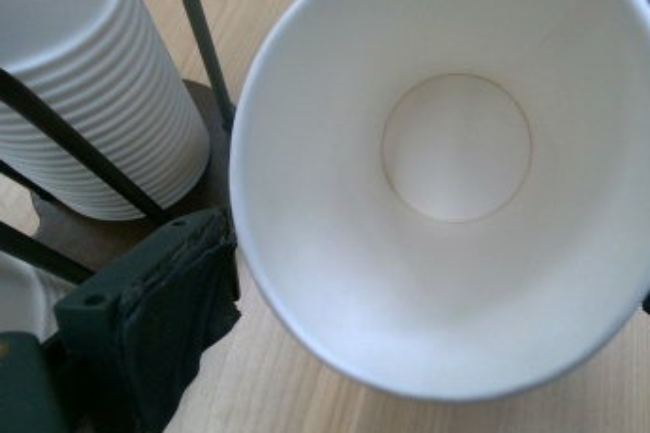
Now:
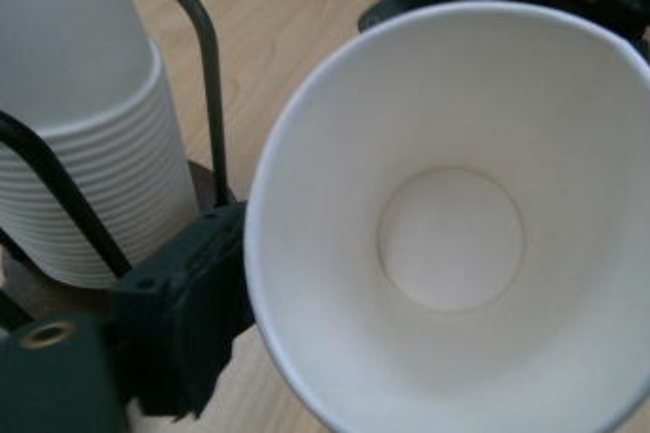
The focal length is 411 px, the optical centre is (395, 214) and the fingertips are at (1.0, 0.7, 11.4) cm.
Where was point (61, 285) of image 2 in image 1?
[92, 220]
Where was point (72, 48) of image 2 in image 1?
out of view
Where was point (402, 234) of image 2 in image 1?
[407, 149]
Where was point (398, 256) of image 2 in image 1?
[405, 172]
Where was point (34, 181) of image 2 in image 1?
[24, 122]
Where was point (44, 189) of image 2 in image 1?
[37, 131]
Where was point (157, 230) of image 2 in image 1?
[166, 158]
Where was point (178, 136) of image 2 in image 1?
[164, 55]
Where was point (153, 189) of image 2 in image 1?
[151, 115]
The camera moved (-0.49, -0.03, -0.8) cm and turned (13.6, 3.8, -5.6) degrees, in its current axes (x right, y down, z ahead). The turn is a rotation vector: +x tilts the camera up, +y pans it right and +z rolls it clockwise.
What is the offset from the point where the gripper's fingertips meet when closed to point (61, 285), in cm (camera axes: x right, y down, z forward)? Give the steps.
Match in image 1: (92, 220)
Lens distortion: small
Without the rotation = (92, 220) rotated by (-13.6, -3.8, 5.6) degrees = (35, 289)
Parallax in x = 35 - 61 = -26 px
Pixels from centre = 35 - 395 = -360 px
Depth = (focal length * move right - pixels from centre * move ahead) / parallax = (411 * (-0.49) - (-360) * (-0.8)) / (-26) = (-201.39 - 288) / (-26) = -489.39 / (-26) = 18.8 cm
Right of the camera ≈ -15.5 cm
Down from the camera ≈ 3.3 cm
From the fingertips = (right, down, depth) - fingertips = (-15.5, 3.3, 18.8) - (1.0, 0.7, 11.4) = (-16.5, 2.6, 7.4) cm
If I closed now, would that point be between the fingertips? no
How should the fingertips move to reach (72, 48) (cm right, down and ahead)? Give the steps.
Match in image 1: out of view, so can't triangulate
Depth by eye ≈ 11.6 cm
Right of the camera = (x - centre x) * depth / focal length = (72 - 395) * 11.6 / 411 = -9.1 cm
Down from the camera = (y - centre y) * depth / focal length = (48 - 214) * 11.6 / 411 = -4.7 cm
From the fingertips = (right, down, depth) - fingertips = (-9.1, -4.7, 11.6) - (1.0, 0.7, 11.4) = (-10.1, -5.4, 0.2) cm
If I closed now, would that point be between the fingertips? no
